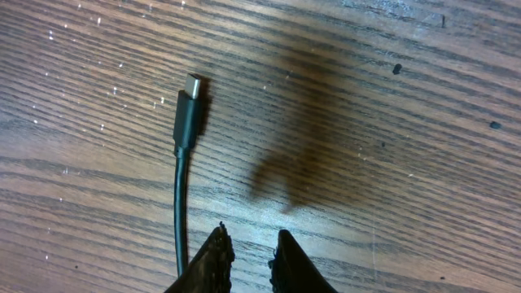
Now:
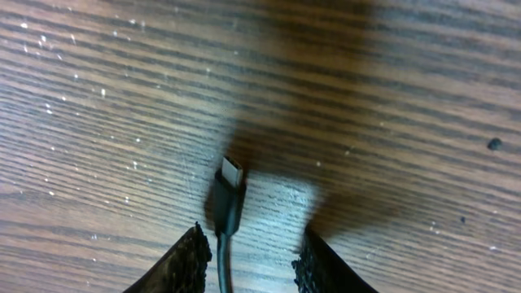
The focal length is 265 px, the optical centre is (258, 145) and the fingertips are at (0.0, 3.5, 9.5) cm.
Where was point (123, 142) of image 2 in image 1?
[108, 67]
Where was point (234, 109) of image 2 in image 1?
[200, 36]
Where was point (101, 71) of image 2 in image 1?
[100, 2]
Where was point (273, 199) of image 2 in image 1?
[227, 124]
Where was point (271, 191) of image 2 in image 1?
[226, 116]
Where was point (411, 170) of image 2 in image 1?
[338, 93]
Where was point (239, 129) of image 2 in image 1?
[203, 54]
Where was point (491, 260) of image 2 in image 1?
[411, 188]
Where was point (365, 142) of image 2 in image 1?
[300, 67]
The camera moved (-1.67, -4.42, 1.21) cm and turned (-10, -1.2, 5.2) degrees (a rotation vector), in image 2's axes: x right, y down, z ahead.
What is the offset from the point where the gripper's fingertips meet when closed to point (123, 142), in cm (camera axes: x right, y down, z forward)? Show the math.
Same point in image 1: (108, 67)
Lens distortion: small
Corrected for the turn = (108, 67) rotated by (10, 1.2, -5.2) degrees = (97, 30)
Shift in y = 30 - 142 = -112 px
Pixels from centre = 30 - 145 = -115 px
Depth = (focal length * move down - pixels from centre * move ahead) / shift = (265 * (-4.42) - (-115) * 1.21) / (-112) = (-1171.3 - (-139.15)) / (-112) = -1032.15 / (-112) = 9.2 cm
Right of the camera = (x - centre x) * depth / focal length = (123 - 258) * 9.2 / 265 = -4.7 cm
Down from the camera = (y - centre y) * depth / focal length = (142 - 145) * 9.2 / 265 = -0.1 cm
Offset = (right, down, depth) - fingertips = (-4.7, -0.1, 9.2) - (0.0, 3.5, 9.5) = (-4.7, -3.6, -0.3) cm
Is that point where the fingertips would close? no
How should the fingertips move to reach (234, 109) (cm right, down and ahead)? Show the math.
Same point in image 1: (200, 36)
Lens distortion: small
Corrected for the turn = (200, 36) rotated by (10, 1.2, -5.2) degrees = (188, -16)
Shift in y = -16 - 109 = -125 px
Pixels from centre = -16 - 145 = -161 px
Depth = (focal length * move down - pixels from centre * move ahead) / shift = (265 * (-4.42) - (-161) * 1.21) / (-125) = (-1171.3 - (-194.81)) / (-125) = -976.49 / (-125) = 7.8 cm
Right of the camera = (x - centre x) * depth / focal length = (234 - 258) * 7.8 / 265 = -0.7 cm
Down from the camera = (y - centre y) * depth / focal length = (109 - 145) * 7.8 / 265 = -1.1 cm
Offset = (right, down, depth) - fingertips = (-0.7, -1.1, 7.8) - (0.0, 3.5, 9.5) = (-0.7, -4.6, -1.7) cm
Is that point where the fingertips would close? no
